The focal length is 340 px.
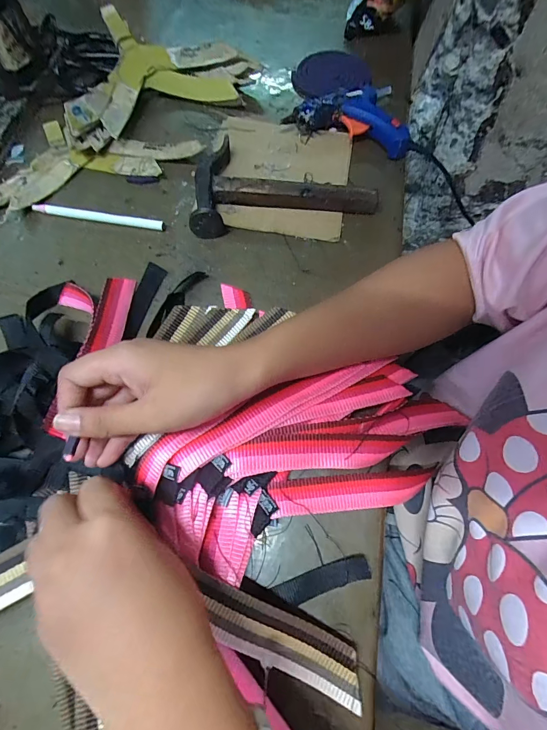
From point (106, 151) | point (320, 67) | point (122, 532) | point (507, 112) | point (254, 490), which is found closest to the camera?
point (122, 532)

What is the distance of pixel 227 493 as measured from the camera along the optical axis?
0.239 meters

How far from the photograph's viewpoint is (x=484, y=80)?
0.326 metres

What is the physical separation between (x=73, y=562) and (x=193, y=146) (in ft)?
1.314

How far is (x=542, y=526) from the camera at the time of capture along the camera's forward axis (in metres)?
0.194

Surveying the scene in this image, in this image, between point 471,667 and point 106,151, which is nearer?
point 471,667

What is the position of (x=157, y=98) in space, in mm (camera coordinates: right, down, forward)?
(-143, -329, 416)

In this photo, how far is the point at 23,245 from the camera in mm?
342

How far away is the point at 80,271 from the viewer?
33.2 cm

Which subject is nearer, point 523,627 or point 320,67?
point 523,627

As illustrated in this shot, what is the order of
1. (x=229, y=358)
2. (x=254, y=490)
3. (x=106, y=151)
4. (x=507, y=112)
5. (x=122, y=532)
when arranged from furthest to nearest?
(x=106, y=151) → (x=507, y=112) → (x=254, y=490) → (x=229, y=358) → (x=122, y=532)

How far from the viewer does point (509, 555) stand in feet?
0.662

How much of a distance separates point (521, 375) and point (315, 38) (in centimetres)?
61.8

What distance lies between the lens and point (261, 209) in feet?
1.171

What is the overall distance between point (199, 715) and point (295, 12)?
748 millimetres

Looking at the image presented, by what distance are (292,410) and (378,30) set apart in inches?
22.79

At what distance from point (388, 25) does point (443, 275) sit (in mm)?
461

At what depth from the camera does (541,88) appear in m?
0.315

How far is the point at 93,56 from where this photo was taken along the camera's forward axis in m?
0.431

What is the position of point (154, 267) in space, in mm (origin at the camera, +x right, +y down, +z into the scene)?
(-115, -94, 325)

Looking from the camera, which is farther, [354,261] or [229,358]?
[354,261]

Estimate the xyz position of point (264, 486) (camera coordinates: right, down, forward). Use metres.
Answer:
(-0.007, 0.089, 0.248)

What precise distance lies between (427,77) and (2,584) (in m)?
0.626
